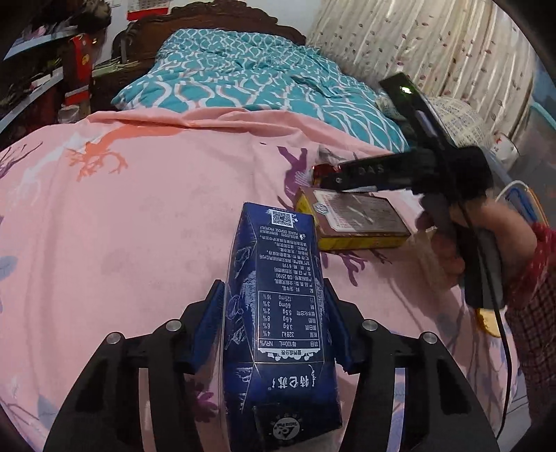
Operator: Quick one: depth of the dark blue rectangular milk carton @ <278, 313>? Give it in mm. Roughly is fine.
Robot: 84
Operator: Which of the pink printed bedsheet @ <139, 216> or the surface at <357, 341> is the shorter distance from the camera?
Robot: surface at <357, 341>
Operator: I want to know how far the surface at <204, 138> is from the camera. Give it in mm. Roughly is fine.
Robot: 255
